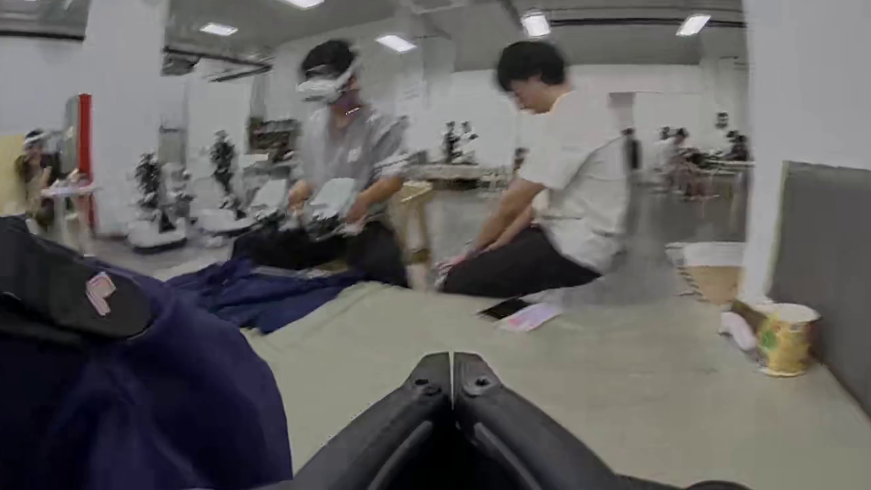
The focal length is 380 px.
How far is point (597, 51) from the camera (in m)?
8.13
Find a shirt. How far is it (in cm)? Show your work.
Position in the image: (577, 159)
Opposite edges: (555, 247), (608, 107)
Apparent span = √((608 − 555)² + (247 − 107)²) = 150 px
Real span ≈ 44.9 cm
Depth = focal length × real span ÷ apparent span = 380 × 44.9 ÷ 150 = 113.7 cm
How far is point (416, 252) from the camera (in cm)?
167.5
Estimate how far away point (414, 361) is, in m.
0.69
